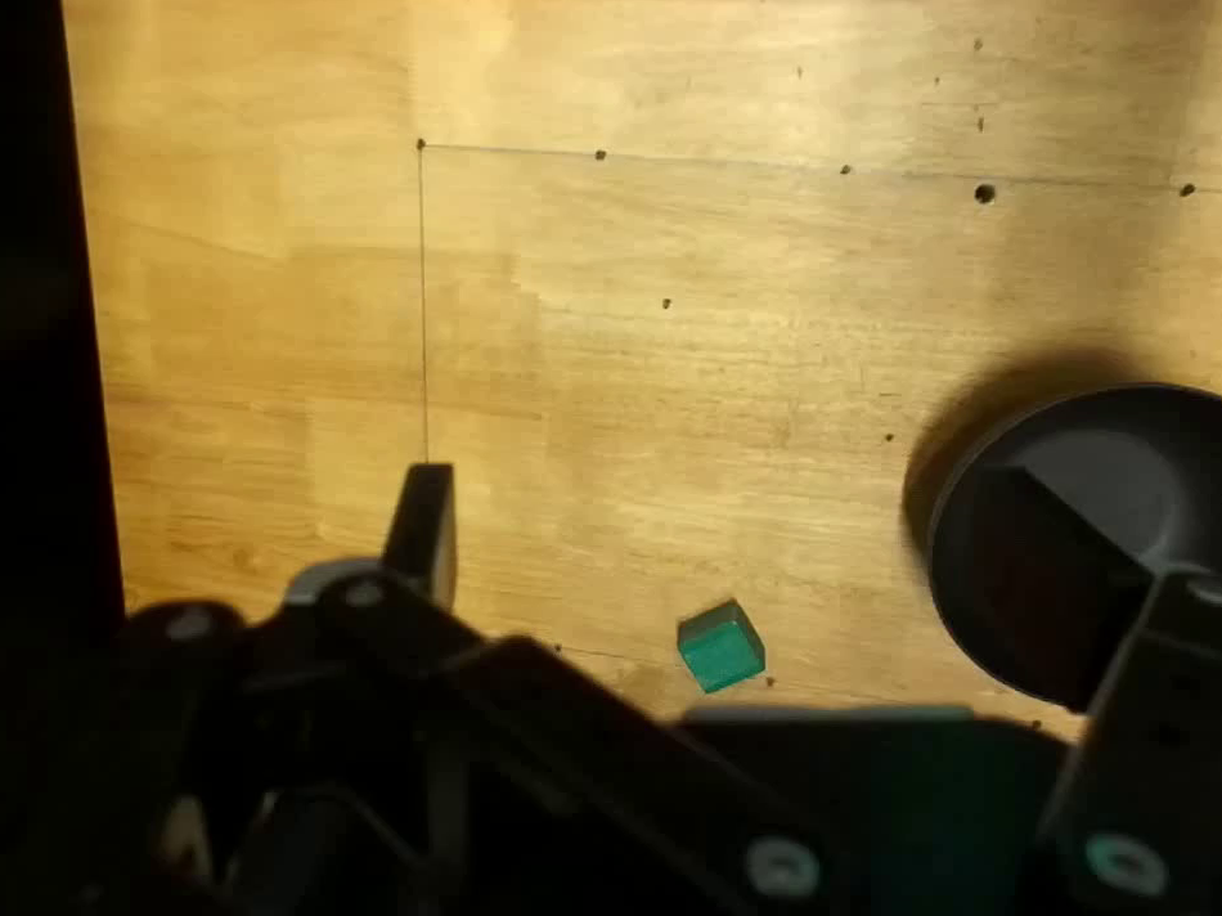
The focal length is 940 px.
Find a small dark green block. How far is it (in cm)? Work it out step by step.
Pixel: (722, 647)
Endpoints: (705, 612), (736, 682)
Size in the image = sqrt((736 - 705)^2 + (682 - 612)^2) = 77 px
Actual size ≈ 5.1 cm
Distance = focal length * actual size / size in the image = 940 * 5.1 / 77 = 62.3 cm
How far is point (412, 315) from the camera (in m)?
0.636
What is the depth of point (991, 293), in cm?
54.0
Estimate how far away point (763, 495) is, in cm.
60.7
